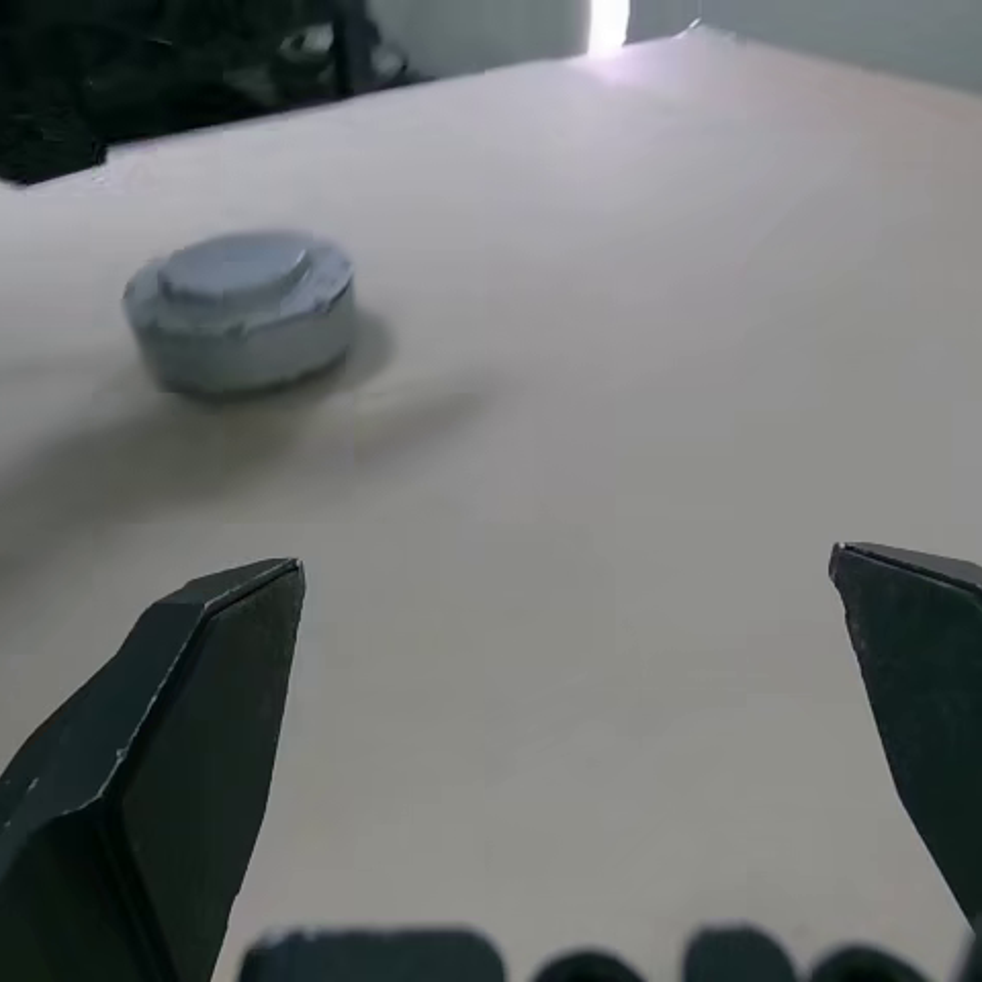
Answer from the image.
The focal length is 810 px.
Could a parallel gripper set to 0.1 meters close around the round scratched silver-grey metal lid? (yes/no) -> yes
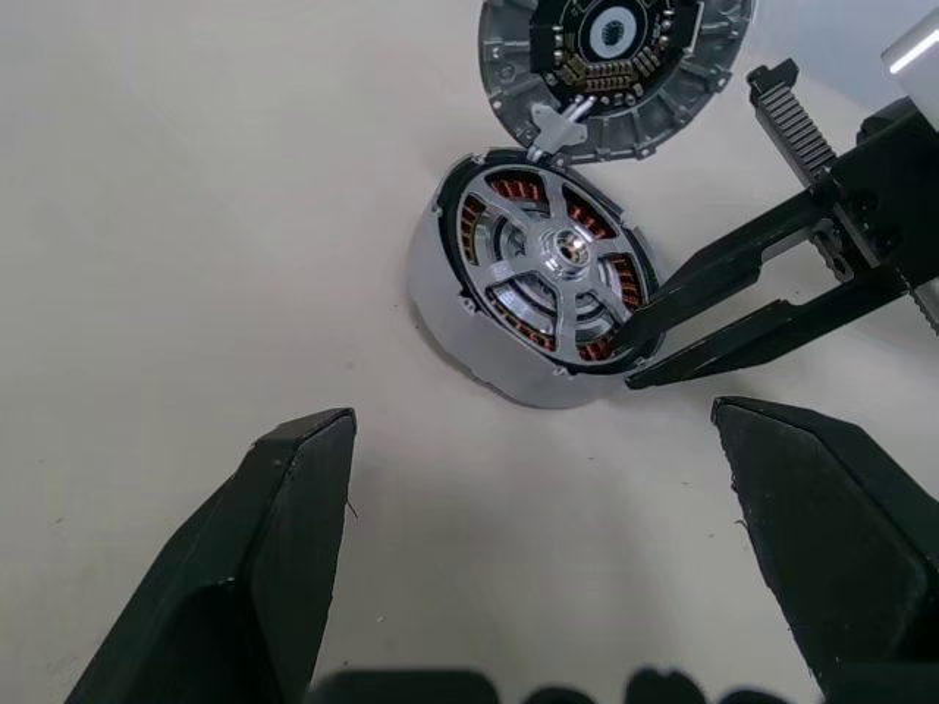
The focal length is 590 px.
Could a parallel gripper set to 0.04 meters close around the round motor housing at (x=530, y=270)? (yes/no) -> no
